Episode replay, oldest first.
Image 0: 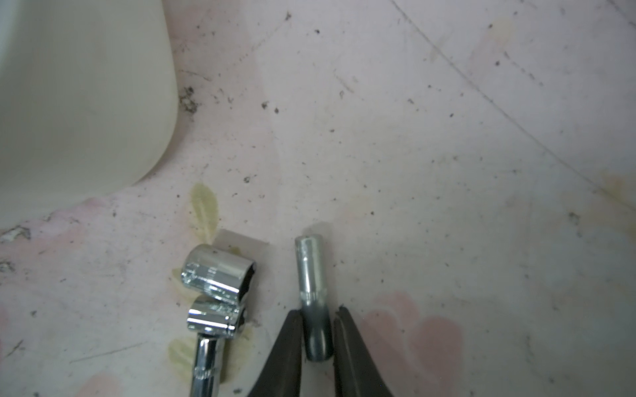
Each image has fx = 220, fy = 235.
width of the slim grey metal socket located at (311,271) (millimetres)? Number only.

11

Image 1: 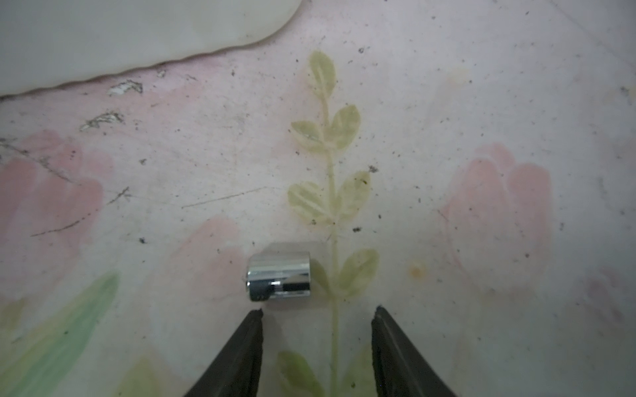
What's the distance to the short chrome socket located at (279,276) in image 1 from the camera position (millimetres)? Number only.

96

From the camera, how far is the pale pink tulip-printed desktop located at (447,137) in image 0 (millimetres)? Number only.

100

